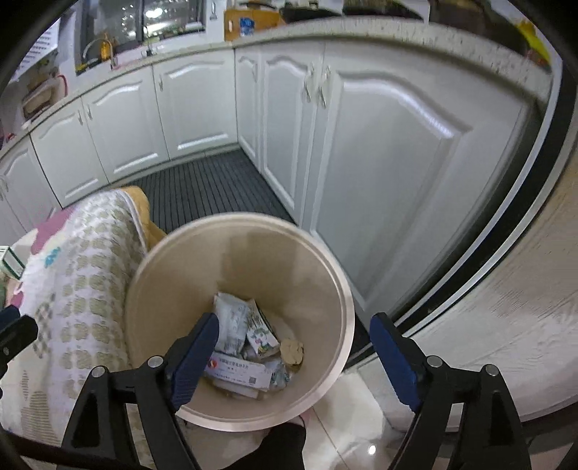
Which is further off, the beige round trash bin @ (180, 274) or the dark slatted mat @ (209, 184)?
dark slatted mat
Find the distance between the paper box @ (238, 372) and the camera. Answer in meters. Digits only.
0.356
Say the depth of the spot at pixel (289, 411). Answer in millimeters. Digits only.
165
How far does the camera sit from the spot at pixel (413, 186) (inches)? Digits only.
12.8
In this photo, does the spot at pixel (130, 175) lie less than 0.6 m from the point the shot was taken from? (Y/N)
N
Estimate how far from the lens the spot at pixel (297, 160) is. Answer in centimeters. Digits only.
68.7
